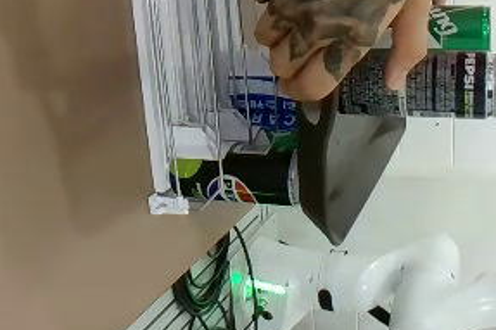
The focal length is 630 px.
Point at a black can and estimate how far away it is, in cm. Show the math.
Location: (246, 177)
Endpoints: (235, 201), (236, 151)
Apparent size = sqrt((236 - 235)**2 + (201 - 151)**2) = 50 px
Real size ~ 4.7 cm
Depth = focal length * real size / apparent size = 630 * 4.7 / 50 = 59.2 cm
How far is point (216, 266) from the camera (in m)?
1.068
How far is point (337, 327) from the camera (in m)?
2.344
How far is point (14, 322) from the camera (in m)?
0.428
